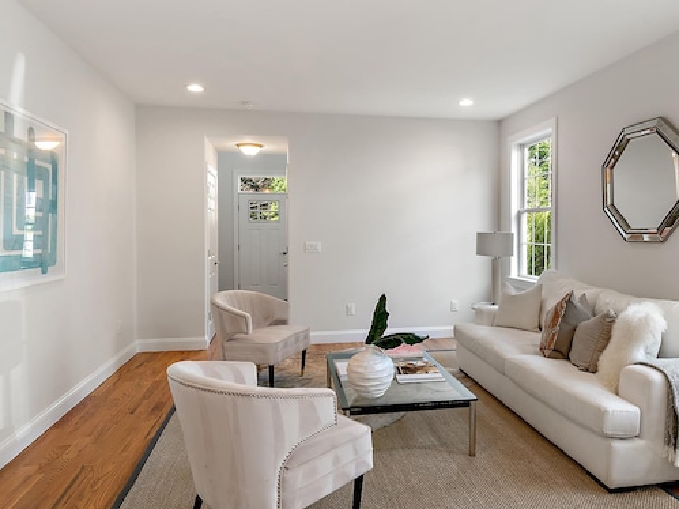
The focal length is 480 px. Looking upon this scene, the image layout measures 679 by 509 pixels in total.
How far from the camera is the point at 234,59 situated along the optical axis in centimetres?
372

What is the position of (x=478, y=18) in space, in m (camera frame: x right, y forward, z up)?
(0.86, 2.91, 1.46)

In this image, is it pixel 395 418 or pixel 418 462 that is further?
pixel 395 418

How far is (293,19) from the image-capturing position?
9.87 feet

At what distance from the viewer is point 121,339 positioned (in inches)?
187

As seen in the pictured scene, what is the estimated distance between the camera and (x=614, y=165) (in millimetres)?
3685

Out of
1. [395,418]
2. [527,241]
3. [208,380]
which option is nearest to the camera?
[208,380]

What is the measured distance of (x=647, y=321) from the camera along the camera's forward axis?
2.52 meters

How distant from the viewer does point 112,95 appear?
4.43 metres

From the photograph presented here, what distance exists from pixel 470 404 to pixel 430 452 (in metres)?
0.39

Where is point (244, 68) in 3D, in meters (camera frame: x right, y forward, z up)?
(-0.76, 3.93, 1.50)

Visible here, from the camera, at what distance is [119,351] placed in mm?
4671

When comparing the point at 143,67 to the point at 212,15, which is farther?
the point at 143,67

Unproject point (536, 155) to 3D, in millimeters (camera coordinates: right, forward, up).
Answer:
(2159, 5124, 1078)

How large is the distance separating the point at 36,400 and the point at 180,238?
2.39 meters

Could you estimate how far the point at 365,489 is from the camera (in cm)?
238

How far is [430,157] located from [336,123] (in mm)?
1159

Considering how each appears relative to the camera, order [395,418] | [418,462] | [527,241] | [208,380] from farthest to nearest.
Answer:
1. [527,241]
2. [395,418]
3. [418,462]
4. [208,380]

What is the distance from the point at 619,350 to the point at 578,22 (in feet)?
6.65

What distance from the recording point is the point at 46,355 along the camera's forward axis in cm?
324

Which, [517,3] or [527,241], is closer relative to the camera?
[517,3]

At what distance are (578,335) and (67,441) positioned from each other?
10.5 feet

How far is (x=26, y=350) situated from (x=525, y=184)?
4.80m
